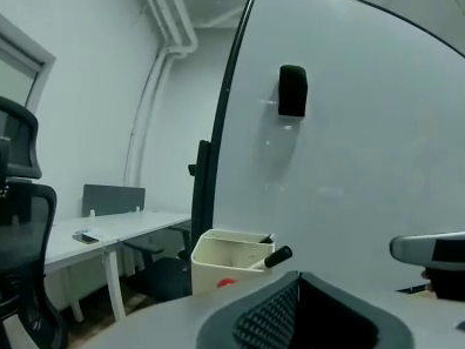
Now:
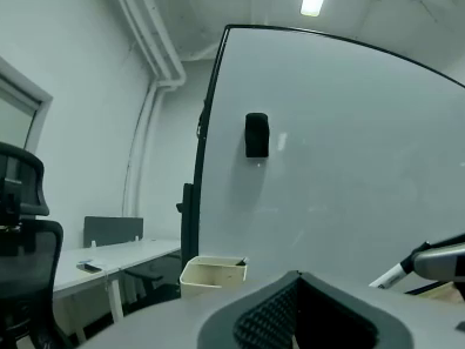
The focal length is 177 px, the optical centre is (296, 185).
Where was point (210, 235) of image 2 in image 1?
[227, 207]
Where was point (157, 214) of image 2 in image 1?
[160, 185]
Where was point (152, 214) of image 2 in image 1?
[154, 185]
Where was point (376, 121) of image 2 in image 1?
[415, 98]
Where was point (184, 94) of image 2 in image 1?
[195, 62]
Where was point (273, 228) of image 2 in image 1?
[302, 201]
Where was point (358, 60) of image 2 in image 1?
[398, 32]
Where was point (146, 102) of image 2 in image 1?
[153, 69]
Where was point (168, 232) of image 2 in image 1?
[171, 203]
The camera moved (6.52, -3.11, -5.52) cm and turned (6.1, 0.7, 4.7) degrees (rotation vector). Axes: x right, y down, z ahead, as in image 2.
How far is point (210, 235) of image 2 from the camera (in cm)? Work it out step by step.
In image 1: (227, 207)
Lens distortion: too large to triangulate
Depth by eye: about 37.5 cm
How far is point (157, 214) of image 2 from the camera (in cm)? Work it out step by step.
In image 1: (160, 185)
Lens distortion: too large to triangulate
Depth by eye: about 178.2 cm
